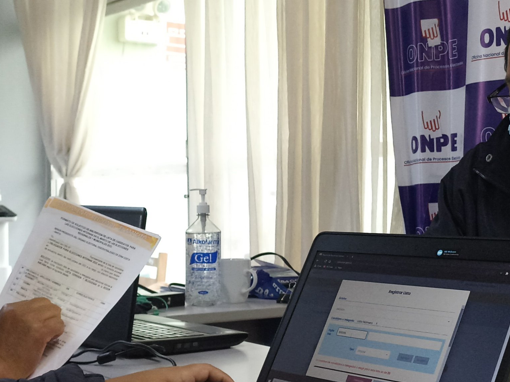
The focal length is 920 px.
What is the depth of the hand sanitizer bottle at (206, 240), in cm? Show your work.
Endpoints: (204, 188), (204, 306)
Physical size ~ 35.2 cm
Size in pixels = 306 - 188 = 118 px
Depth = focal length * physical size / size in pixels = 920 * 35.2 / 118 = 274.4 cm
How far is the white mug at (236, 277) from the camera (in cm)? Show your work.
Endpoints: (234, 257), (234, 303)
Physical size ~ 13.9 cm
Size in pixels = 303 - 257 = 46 px
Depth = focal length * physical size / size in pixels = 920 * 13.9 / 46 = 278.0 cm
